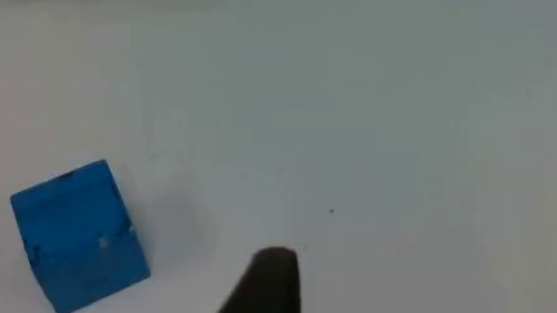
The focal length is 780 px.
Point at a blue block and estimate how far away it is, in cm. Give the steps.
Position in the image: (85, 255)
Opposite edges: (54, 178), (101, 296)
Apparent size = √((101 − 54)² + (296 − 178)²) = 127 px
Physical size ≈ 6.6 cm
Depth = focal length × physical size / apparent size = 780 × 6.6 / 127 = 40.5 cm
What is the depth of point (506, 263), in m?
0.429
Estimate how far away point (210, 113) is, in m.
0.493
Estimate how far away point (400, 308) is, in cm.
41.3
